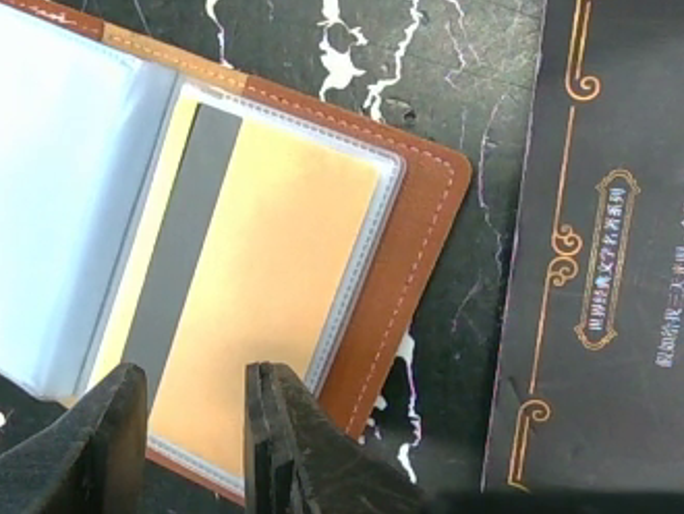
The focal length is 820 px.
If I'm looking through this camera, how far away is the point at (x=144, y=173)? Use millimetres. No need to be exact. Answer in JSON. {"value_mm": 201}
how far between the point at (x=571, y=131) and the point at (x=633, y=440)
Use millimetres. No need to be exact. Answer in JSON. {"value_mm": 70}
What depth would a depth sensor at the camera report for the point at (x=571, y=131)? Use millimetres. No need to be exact. Answer in JSON. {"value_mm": 179}
Distance of the point at (x=285, y=193) from the lens? Use millimetres. No need to be exact. Answer in JSON. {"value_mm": 194}
Is the point at (x=633, y=440) less than 400 mm from the camera? Answer in JSON. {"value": true}
At what distance from the camera does the point at (x=388, y=245) appear? Use millimetres. No need to be exact. Answer in JSON. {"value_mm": 193}
